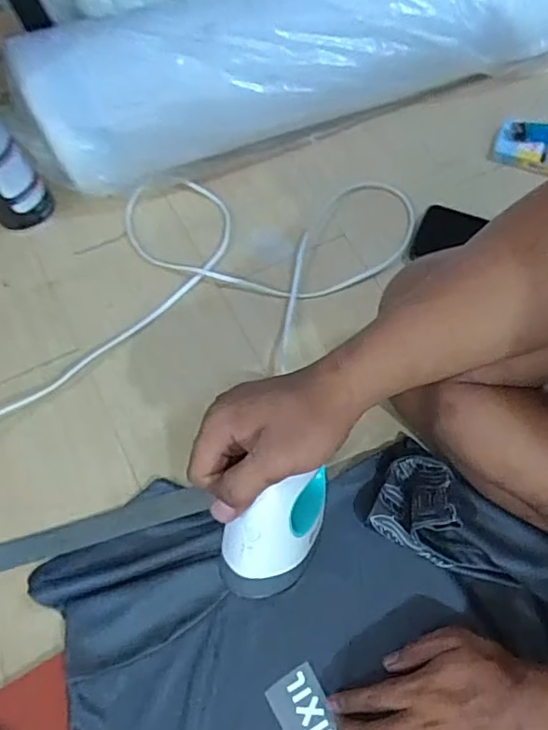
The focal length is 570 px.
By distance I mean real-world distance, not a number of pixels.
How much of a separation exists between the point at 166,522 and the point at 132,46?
0.460 metres

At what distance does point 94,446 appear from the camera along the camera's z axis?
58.8 cm

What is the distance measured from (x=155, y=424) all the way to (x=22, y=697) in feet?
0.805

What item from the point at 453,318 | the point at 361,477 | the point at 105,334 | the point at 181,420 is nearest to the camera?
the point at 453,318

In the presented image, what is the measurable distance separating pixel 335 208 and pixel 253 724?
53.4 cm

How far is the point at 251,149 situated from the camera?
730 millimetres

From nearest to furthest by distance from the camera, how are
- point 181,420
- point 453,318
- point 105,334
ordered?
point 453,318, point 181,420, point 105,334

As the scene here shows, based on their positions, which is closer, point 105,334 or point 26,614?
point 26,614

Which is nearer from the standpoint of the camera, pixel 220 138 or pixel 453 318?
pixel 453 318

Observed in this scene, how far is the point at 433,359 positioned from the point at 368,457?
0.609 feet

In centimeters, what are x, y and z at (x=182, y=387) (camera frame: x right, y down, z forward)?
(-7.7, 3.0, 61.0)

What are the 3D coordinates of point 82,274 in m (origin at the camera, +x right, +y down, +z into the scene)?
(-0.184, -0.086, 0.706)

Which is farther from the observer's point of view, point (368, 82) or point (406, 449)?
point (368, 82)

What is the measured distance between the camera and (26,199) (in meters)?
0.718

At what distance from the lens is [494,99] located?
2.503 ft

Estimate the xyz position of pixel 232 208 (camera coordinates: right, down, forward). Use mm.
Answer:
(-31, -174, 738)

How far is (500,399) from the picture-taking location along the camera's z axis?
413mm

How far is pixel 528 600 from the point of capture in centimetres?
43.5

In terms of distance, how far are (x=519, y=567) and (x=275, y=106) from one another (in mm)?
551

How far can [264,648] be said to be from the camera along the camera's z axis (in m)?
0.470

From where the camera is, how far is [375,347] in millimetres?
366

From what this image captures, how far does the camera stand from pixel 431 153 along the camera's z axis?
72.5 cm

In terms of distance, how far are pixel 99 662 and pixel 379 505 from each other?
25.7 cm
